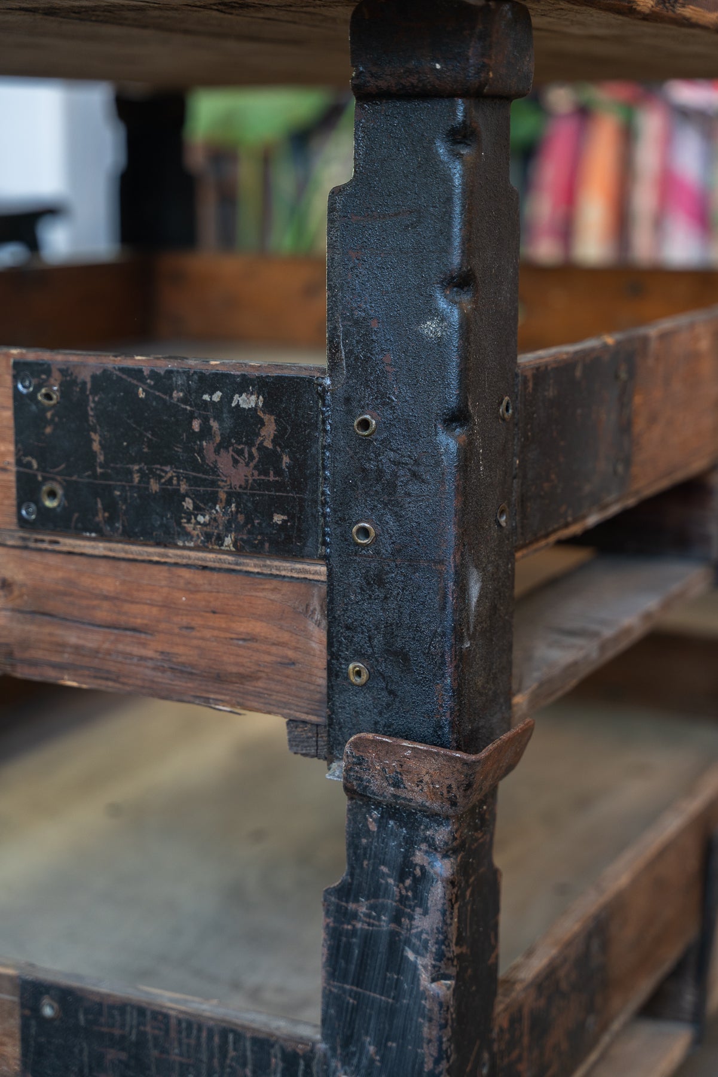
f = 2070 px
Of the surface at column 114, row 742 and the rusted metal edge at column 430, row 770, the more distant from the viewpoint is the surface at column 114, row 742.
Of the surface at column 712, row 572 and the metal plate on wood at column 170, row 456, the more distant from the viewpoint is the surface at column 712, row 572.
The camera sees the surface at column 466, row 485 at a depth of 56.4 cm.
The distance between the camera and the surface at column 339, row 904 comes out to 59.0 cm.
The segment joining the surface at column 339, row 904 and the metal plate on wood at column 170, row 456 has a length of 13.7 cm.
